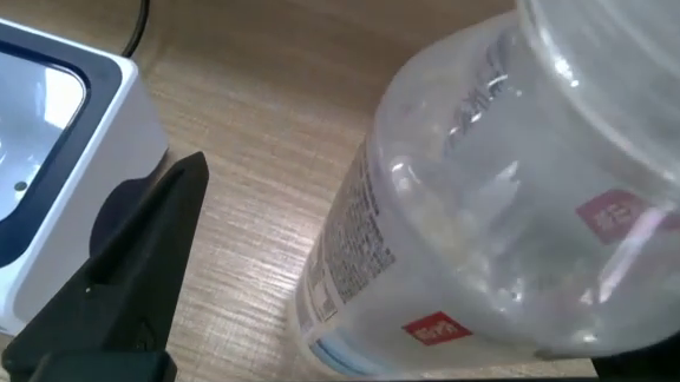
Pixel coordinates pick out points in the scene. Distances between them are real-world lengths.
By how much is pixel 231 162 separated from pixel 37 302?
0.115m

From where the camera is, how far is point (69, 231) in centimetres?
13.2

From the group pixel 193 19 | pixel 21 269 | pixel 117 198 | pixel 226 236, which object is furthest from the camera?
pixel 193 19

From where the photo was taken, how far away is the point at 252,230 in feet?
0.678

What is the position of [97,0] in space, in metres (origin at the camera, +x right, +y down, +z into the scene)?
(-0.162, -0.128, 0.247)

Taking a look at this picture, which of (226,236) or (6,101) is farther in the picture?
(226,236)

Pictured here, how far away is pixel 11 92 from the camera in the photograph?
5.27 inches

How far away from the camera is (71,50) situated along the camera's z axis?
0.469 ft

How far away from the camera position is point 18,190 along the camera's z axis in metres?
0.122

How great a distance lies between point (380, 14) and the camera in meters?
0.297

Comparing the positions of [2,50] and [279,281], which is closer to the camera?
[2,50]

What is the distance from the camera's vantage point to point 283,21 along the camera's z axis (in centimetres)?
27.6

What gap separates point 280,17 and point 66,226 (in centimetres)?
21.0

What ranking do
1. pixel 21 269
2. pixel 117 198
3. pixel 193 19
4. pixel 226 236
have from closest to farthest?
pixel 21 269 → pixel 117 198 → pixel 226 236 → pixel 193 19

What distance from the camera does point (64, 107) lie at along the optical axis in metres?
0.135

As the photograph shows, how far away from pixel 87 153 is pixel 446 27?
0.274 meters

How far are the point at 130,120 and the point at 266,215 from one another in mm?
86

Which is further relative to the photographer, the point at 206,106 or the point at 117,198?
the point at 206,106

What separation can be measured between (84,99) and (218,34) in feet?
0.466

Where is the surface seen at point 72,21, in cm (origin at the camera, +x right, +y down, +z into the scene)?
(-17.0, -10.8, 23.3)

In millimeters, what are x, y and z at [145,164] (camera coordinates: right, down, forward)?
(-92, -13, 179)

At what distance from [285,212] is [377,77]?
123 mm

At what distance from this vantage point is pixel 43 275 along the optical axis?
12.4cm
